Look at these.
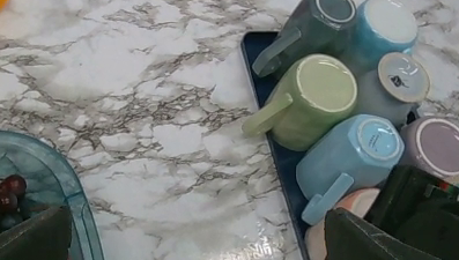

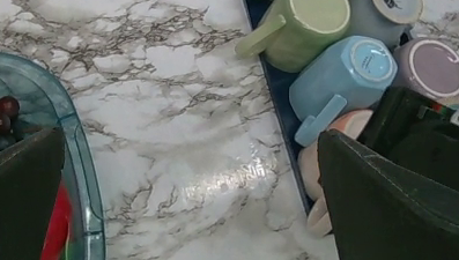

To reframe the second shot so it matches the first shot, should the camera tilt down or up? up
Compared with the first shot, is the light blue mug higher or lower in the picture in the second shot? higher
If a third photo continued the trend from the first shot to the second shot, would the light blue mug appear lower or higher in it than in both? higher
